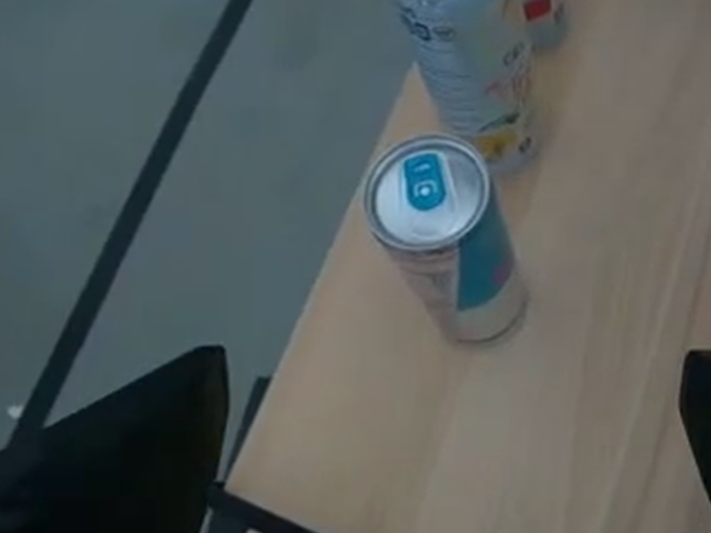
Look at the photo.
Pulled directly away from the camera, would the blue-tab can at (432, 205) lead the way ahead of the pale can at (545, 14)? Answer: no
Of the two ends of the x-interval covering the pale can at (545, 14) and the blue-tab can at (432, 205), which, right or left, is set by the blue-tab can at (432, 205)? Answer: left
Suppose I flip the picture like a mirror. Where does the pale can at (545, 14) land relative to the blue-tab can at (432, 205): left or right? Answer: left
